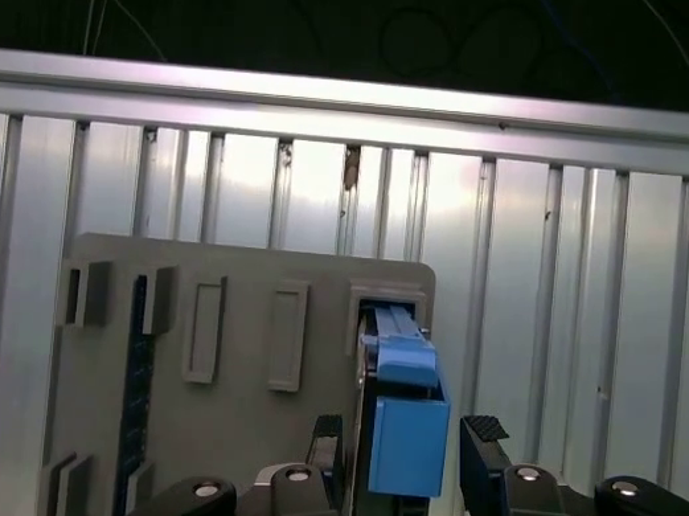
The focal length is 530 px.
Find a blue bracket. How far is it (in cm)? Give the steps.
Location: (411, 416)
Opposite edges: (375, 402), (448, 400)
Span in the image = sqrt((448 - 375)**2 + (402 - 400)**2) = 73 px
Real span ~ 2.1 cm
Depth = focal length * real span / span in the image = 530 * 2.1 / 73 = 15.2 cm
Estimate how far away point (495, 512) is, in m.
0.118
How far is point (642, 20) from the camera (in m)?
1.143
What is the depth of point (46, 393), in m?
0.299
